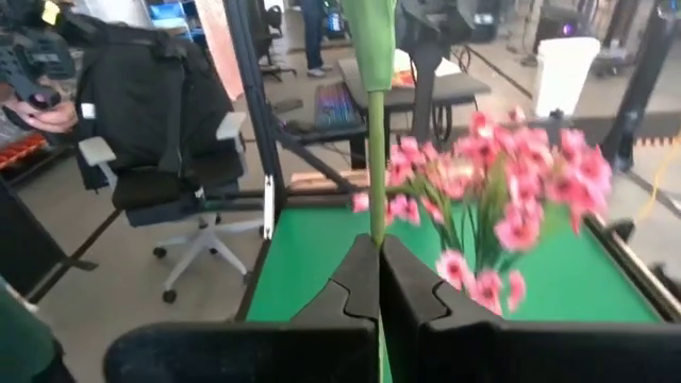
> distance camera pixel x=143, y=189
Pixel x=143, y=189 sits 5.1ft from the camera.
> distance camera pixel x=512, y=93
Pixel x=512, y=93 sits 12.7ft from the camera.
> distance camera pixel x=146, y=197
Pixel x=146, y=197 sits 5.0ft from the camera.
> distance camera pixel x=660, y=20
Pixel x=660, y=20 sits 6.9ft from the camera.
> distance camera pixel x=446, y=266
Pixel x=446, y=266 sits 1.1ft from the camera.
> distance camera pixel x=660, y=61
Pixel x=660, y=61 sits 7.2ft from the camera.
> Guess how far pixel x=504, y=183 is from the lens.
Pixel x=504, y=183 appears at a camera distance of 1.1ft.
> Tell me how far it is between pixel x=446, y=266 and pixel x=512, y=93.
Pixel x=446, y=266 and pixel x=512, y=93 sit about 13.6ft from each other.
